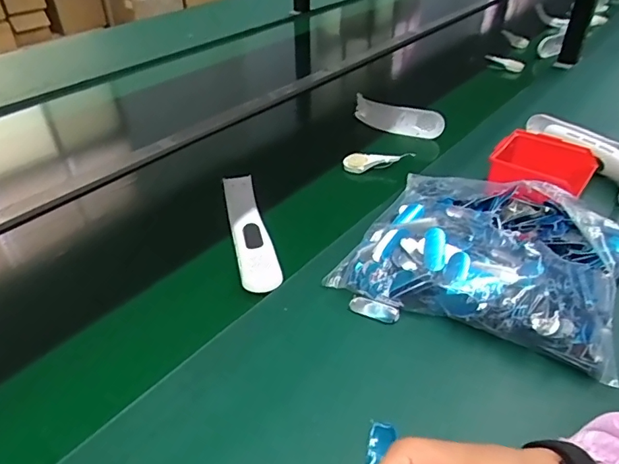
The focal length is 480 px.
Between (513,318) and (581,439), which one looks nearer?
(581,439)

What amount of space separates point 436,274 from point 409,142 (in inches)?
18.62

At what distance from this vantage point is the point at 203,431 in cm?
45.3

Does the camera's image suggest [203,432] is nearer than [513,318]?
Yes

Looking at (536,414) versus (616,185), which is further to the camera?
(616,185)

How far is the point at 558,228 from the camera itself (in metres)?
0.630

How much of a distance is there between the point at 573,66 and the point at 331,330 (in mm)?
1068

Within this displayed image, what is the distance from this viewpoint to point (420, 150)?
0.943 metres

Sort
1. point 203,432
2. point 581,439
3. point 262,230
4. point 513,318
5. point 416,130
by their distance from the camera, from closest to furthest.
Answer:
point 581,439 < point 203,432 < point 513,318 < point 262,230 < point 416,130

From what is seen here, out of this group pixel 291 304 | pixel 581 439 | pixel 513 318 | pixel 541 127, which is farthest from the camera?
pixel 541 127

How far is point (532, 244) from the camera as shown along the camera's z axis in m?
0.526

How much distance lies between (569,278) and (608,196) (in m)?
0.280

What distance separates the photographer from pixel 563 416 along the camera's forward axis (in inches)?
18.91

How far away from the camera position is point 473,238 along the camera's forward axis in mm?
577

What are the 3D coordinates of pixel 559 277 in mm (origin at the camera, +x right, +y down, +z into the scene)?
(273, 50, 528)

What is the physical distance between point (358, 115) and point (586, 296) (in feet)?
1.955

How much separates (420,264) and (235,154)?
4.567ft

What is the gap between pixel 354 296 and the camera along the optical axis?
0.576m

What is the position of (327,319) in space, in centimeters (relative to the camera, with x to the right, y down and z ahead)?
(2.1, 10.1, 55.6)

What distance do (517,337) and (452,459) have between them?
0.860 feet

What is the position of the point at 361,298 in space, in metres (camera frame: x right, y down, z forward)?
(0.062, 0.080, 0.575)

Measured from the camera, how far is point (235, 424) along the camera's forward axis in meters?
0.464

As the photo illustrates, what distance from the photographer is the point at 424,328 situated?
54.3cm
